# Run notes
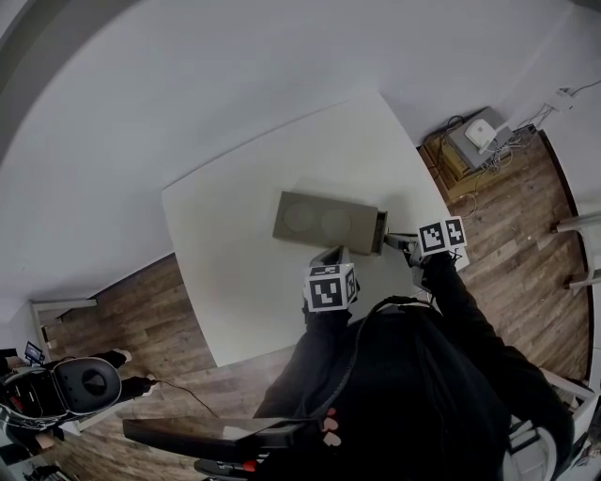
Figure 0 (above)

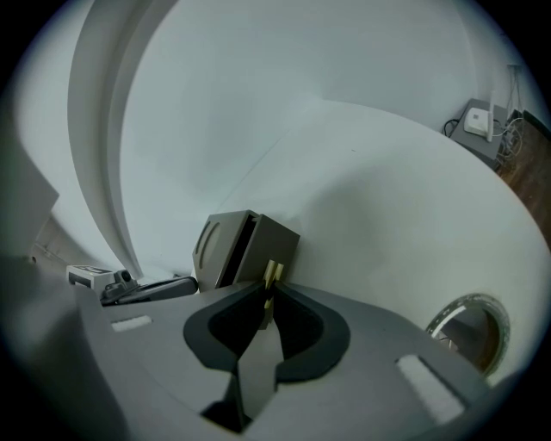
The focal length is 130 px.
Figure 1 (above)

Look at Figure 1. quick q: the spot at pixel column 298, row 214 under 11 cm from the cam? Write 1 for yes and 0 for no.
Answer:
0
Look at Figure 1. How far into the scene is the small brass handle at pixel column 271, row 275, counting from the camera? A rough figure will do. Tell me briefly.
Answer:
Somewhere near 11 cm.
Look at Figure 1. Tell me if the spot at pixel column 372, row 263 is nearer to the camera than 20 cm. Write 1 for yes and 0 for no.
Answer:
1
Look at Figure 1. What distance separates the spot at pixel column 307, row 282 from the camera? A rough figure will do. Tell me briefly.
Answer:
The camera is 13 cm from the spot at pixel column 307, row 282.
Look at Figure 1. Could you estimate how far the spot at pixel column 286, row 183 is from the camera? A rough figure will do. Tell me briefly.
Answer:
It's roughly 25 cm from the lens.
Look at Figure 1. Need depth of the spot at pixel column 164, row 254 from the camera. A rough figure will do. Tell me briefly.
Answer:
105 cm.
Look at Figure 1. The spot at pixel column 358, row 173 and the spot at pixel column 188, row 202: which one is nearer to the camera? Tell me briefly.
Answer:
It's the spot at pixel column 358, row 173.
